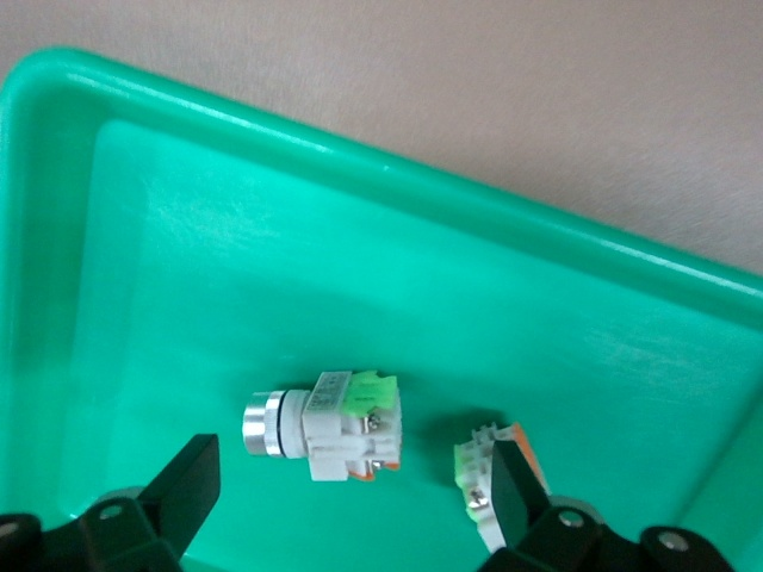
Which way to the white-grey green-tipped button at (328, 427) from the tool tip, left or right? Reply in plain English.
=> Compared with the jaws, the white-grey green-tipped button at (328, 427) is off to the left.
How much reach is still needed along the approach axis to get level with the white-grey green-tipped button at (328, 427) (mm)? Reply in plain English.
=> The gripper's remaining advance to be level with the white-grey green-tipped button at (328, 427) is 7 millimeters.
